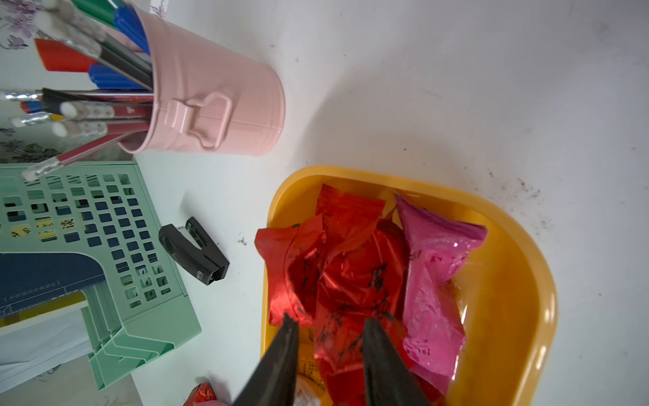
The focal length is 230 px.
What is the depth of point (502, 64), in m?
0.139
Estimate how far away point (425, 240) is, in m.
0.129
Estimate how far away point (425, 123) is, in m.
0.165
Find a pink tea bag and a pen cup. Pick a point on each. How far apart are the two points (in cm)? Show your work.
Pink tea bag: pixel (442, 240), depth ≈ 12.7 cm
Pen cup: pixel (217, 92), depth ≈ 16.4 cm
Gap in the image plane ≈ 17.1 cm
Depth gap = 16.4 − 12.7 = 3.7 cm
Distance = √(gap in the image plane² + depth gap²) = √(17.1² + 3.7²) = 17.5 cm
